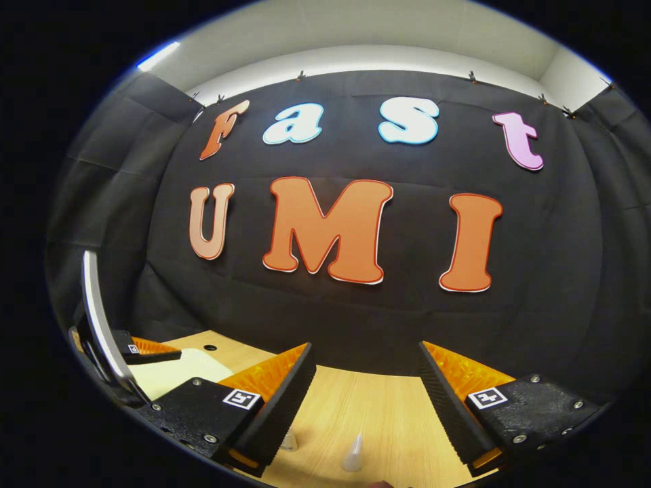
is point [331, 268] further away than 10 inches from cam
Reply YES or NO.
YES
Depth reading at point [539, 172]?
Depth: 14.6 inches.
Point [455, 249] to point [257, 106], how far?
About 36.6 inches.
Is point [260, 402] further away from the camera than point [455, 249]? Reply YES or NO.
NO
